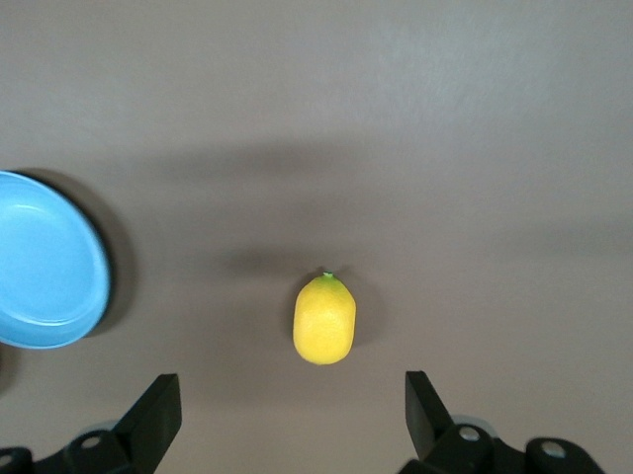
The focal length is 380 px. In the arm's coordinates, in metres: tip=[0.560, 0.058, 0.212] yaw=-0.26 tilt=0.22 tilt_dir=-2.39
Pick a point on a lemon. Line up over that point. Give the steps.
Lemon: at (326, 305)
Where the gripper would land: (331, 232)
Offset right in the image ≈ -0.002 m
Offset up in the image ≈ -0.052 m
Image right, in the arm's axes = (cos(yaw), sin(yaw)) = (cos(-0.26), sin(-0.26)) = (0.966, -0.257)
Image up, in the arm's axes = (-sin(yaw), cos(yaw)) = (0.257, 0.966)
Move = offset right * image right + offset up * image up = -0.002 * (0.966, -0.257) + (-0.052) * (0.257, 0.966) = (-0.015, -0.050) m
Goal = tip + move = (0.560, 0.058) + (-0.015, -0.050) = (0.545, 0.008) m
Distance to move = sqrt((-0.015)^2 + (-0.050)^2) = 0.052 m
Lined up to begin with (within 0.02 m)? 0.052 >= 0.02, so no
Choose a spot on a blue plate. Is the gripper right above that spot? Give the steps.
Blue plate: at (53, 259)
Where the gripper would land: (331, 232)
Offset right in the image ≈ -0.299 m
Offset up in the image ≈ -0.034 m
Image right, in the arm's axes = (cos(yaw), sin(yaw)) = (cos(-0.26), sin(-0.26)) = (0.966, -0.257)
Image up, in the arm's axes = (-sin(yaw), cos(yaw)) = (0.257, 0.966)
Move = offset right * image right + offset up * image up = -0.299 * (0.966, -0.257) + (-0.034) * (0.257, 0.966) = (-0.298, 0.044) m
Goal = tip + move = (0.560, 0.058) + (-0.298, 0.044) = (0.262, 0.102) m
Distance to move = sqrt((-0.298)^2 + 0.044^2) = 0.301 m
Lined up (within 0.02 m)? 0.301 >= 0.02, so no
